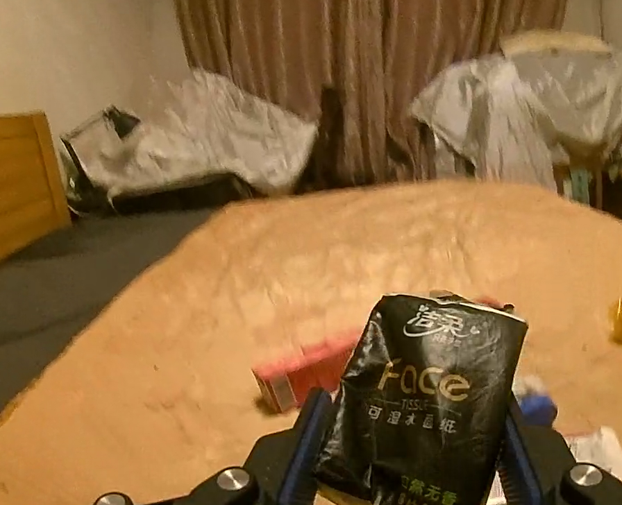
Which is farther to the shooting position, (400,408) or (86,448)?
(86,448)

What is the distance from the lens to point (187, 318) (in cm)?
63.7

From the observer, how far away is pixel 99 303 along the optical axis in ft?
2.496

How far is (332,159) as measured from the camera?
8.043 ft

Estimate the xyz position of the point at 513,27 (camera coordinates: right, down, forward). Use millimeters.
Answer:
(1227, -1539, 2300)

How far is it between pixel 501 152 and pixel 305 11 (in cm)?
153.9

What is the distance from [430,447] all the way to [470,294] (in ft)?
1.730

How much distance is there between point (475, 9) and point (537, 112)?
3.468 feet

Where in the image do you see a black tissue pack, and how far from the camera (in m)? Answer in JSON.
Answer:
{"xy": [423, 419], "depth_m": 0.095}

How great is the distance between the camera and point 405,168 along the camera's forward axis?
254.5 centimetres

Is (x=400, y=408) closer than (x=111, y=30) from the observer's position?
Yes

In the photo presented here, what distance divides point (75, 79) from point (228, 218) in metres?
1.355

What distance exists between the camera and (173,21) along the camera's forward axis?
99.63 inches

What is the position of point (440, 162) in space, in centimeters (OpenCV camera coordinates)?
(68.8, -50.2, 221.5)

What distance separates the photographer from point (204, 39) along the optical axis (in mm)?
2550

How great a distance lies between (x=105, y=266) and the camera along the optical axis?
0.999 metres

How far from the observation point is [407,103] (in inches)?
97.91

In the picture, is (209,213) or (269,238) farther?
(209,213)
